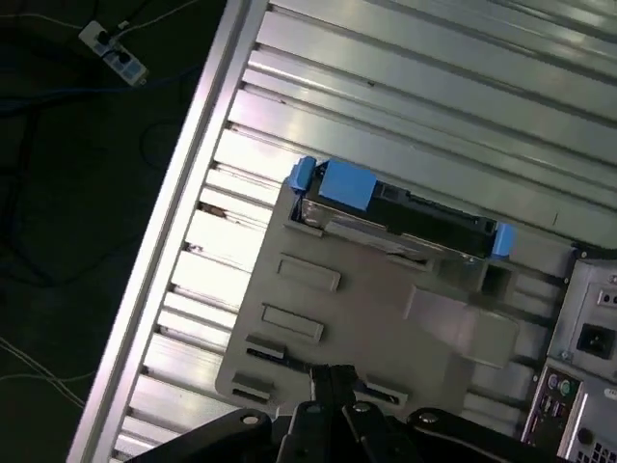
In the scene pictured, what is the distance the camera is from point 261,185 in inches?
14.03

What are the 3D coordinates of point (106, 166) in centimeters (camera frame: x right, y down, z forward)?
(-61.7, -21.4, 117.5)

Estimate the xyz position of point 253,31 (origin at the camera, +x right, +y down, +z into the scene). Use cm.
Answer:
(-5.0, -19.2, 35.8)

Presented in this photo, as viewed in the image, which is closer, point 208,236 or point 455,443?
point 455,443

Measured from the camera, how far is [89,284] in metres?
1.17

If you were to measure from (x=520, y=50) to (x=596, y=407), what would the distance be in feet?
1.04

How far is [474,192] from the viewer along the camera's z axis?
0.35 m

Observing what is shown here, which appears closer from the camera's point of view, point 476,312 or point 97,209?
point 476,312

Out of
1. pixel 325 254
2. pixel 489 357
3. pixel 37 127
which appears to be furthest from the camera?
pixel 37 127

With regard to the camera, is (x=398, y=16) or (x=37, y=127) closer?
(x=398, y=16)

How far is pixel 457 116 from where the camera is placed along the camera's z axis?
1.176 feet

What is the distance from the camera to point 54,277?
1.17 meters

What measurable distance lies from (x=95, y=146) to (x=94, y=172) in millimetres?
81

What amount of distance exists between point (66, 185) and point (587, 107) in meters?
1.29

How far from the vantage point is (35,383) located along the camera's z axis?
1165 millimetres

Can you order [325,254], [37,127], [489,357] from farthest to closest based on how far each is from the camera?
1. [37,127]
2. [325,254]
3. [489,357]

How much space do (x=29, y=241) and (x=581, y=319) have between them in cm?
137.6

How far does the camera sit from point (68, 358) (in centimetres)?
116.7

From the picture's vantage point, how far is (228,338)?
350 mm

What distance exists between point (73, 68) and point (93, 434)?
119.3cm

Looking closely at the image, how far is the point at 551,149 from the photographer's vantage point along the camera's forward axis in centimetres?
35.7

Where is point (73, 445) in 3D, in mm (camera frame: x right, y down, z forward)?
(-211, 190, 344)

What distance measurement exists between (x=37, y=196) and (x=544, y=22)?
1330mm
